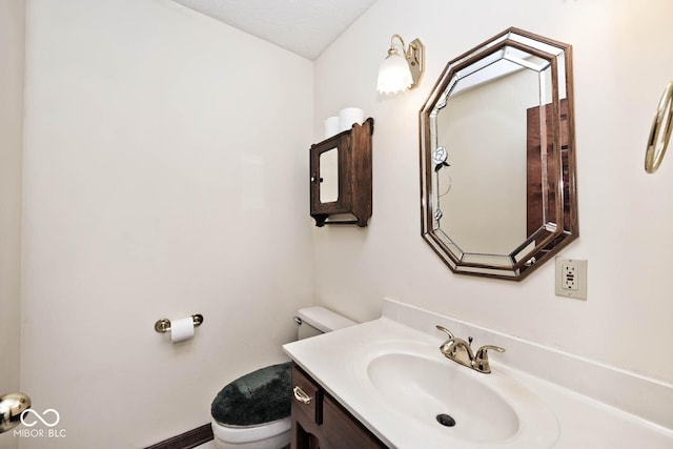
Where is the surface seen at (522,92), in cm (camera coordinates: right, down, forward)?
(57, -41, 86)

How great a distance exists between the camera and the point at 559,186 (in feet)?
2.53

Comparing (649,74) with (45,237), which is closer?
(649,74)

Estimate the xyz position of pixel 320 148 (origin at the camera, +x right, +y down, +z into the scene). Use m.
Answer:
(-0.09, -0.43, 1.58)

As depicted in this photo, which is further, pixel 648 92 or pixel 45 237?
pixel 45 237

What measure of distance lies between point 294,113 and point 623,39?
1.49m

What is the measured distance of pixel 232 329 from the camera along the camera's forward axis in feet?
5.10

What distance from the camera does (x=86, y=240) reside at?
119 cm

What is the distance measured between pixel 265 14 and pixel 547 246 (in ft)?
5.44

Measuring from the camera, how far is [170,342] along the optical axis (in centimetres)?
138

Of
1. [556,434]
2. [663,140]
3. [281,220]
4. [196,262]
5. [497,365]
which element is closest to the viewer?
[663,140]

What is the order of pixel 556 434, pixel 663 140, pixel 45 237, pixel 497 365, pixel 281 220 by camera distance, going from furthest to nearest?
pixel 281 220 → pixel 45 237 → pixel 497 365 → pixel 556 434 → pixel 663 140

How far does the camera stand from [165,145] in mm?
1365

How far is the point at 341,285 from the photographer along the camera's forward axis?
1603 millimetres

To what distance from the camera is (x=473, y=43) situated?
38.5 inches

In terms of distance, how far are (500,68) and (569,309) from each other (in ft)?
2.51

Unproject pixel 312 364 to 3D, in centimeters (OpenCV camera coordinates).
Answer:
(-7, 44, 87)

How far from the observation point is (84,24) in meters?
1.19

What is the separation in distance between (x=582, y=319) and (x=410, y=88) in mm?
1007

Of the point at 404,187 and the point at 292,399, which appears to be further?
the point at 404,187

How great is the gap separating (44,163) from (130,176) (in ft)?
0.92

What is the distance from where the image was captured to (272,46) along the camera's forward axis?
5.56ft

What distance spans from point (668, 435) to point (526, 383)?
0.26 metres
